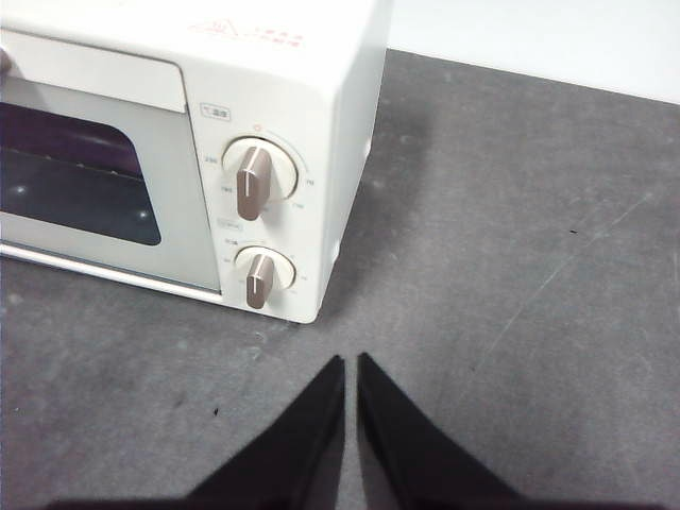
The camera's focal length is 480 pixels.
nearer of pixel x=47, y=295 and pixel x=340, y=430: pixel x=340, y=430
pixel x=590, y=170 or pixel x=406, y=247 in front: pixel x=406, y=247
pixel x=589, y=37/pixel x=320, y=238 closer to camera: pixel x=320, y=238
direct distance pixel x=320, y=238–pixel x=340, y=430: 15.8 centimeters
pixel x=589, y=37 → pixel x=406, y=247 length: 39.6 centimeters
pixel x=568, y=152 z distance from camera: 52.7 centimeters
